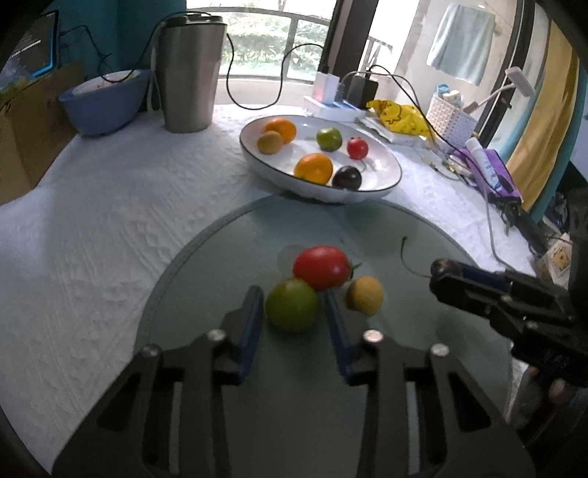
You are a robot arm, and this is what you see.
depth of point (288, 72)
Around 155 centimetres.
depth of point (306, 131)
Around 28 centimetres.
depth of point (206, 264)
Around 14 centimetres.
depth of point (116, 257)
Around 13 centimetres.
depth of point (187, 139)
Around 24 centimetres.
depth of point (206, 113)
Around 26 centimetres.
